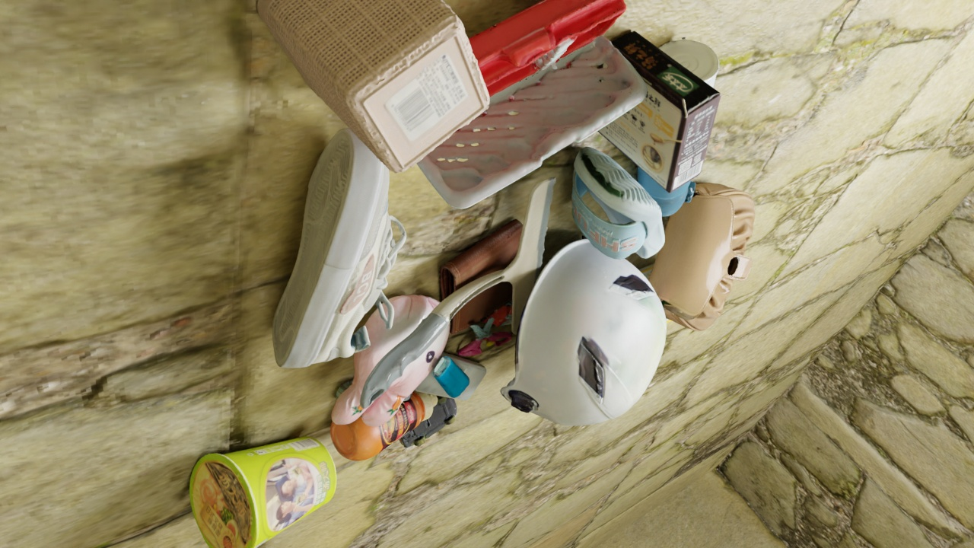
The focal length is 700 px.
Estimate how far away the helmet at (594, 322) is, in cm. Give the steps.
Edge pixels: (620, 259), (560, 425)
True size across the view ~ 20.9 cm
Size in the image = sqrt((620 - 560)**2 + (425 - 259)**2) = 177 px
Depth = focal length * true size / size in the image = 700 * 20.9 / 177 = 82.7 cm
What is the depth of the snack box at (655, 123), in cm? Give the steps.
Edge pixels: (611, 41), (716, 113)
True size across the view ~ 11.6 cm
Size in the image = sqrt((716 - 611)**2 + (113 - 41)**2) = 127 px
Depth = focal length * true size / size in the image = 700 * 11.6 / 127 = 63.9 cm
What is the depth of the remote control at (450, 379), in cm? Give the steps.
Edge pixels: (415, 390), (485, 369)
True size across the view ~ 9.4 cm
Size in the image = sqrt((485 - 415)**2 + (390 - 369)**2) = 73 px
Depth = focal length * true size / size in the image = 700 * 9.4 / 73 = 90.1 cm
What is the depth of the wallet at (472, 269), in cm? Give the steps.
Edge pixels: (519, 220), (451, 332)
True size across the view ~ 14.4 cm
Size in the image = sqrt((519 - 451)**2 + (332 - 220)**2) = 131 px
Depth = focal length * true size / size in the image = 700 * 14.4 / 131 = 76.9 cm
